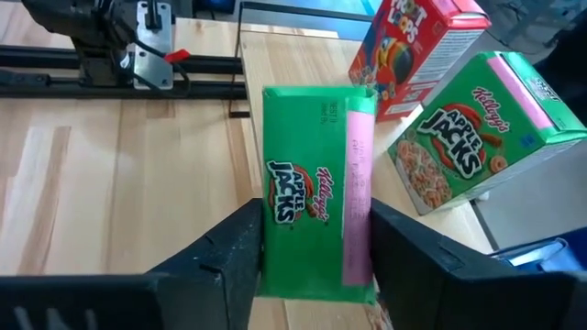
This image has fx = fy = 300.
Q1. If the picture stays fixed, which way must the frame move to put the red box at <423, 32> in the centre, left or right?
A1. right

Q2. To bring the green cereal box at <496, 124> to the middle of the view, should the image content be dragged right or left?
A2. left

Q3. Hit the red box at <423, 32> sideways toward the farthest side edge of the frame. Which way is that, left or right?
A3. left

